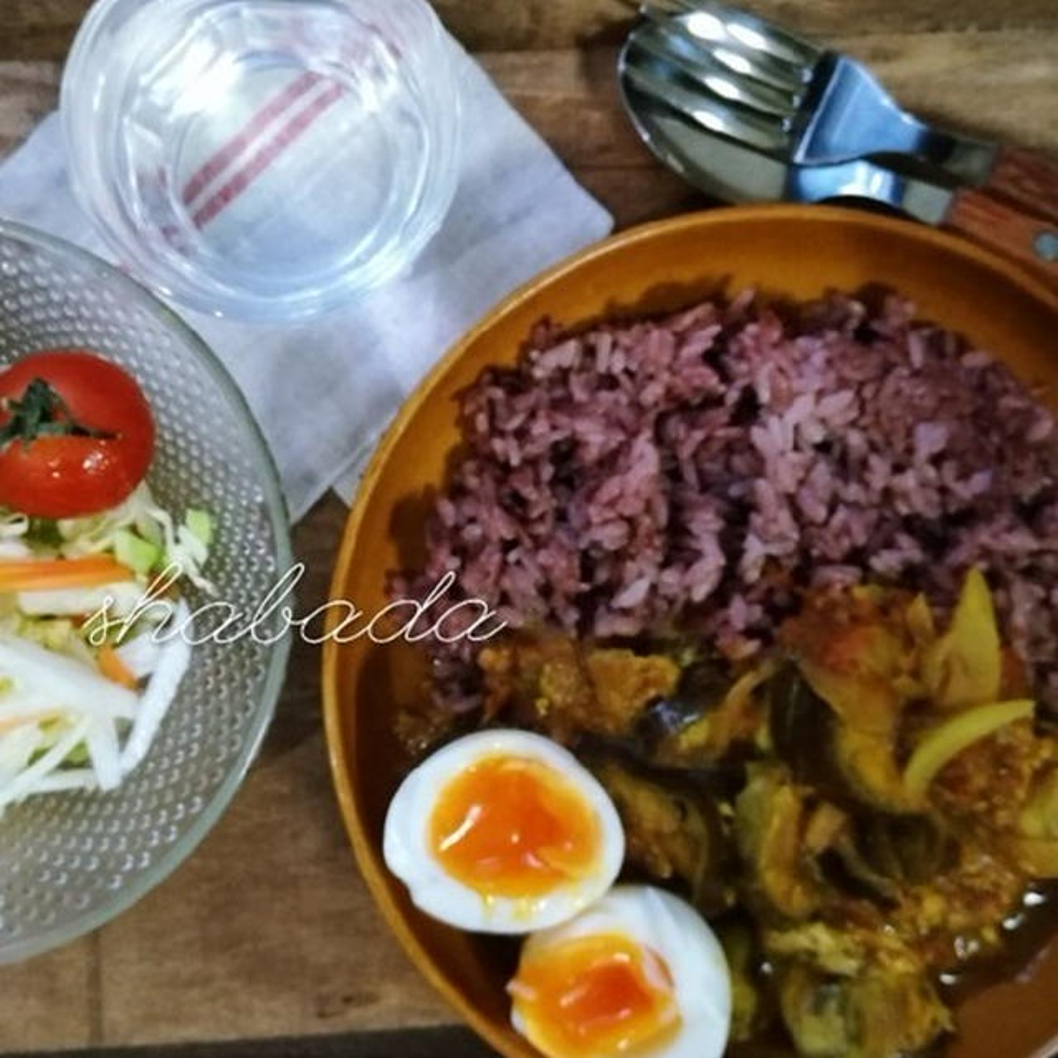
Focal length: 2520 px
- I'd like the distance from the camera to the egg white at [463, 896]. Give it in millimeters.
= 546
- Could you estimate how far the point at [789, 754] is from the camera (millimeters)?
= 560
- Guess how far the eggplant piece at [776, 845] is from the lens. Give it in millimeters.
= 555
- How far back from the lens is the soft-boiled egg half at [503, 834] (millimeters)?
= 546
- Range to the point at [452, 855] (millimeters)?
= 546
- From the camera, how far is the runny egg yolk at [513, 829] (millimeters)?
= 546
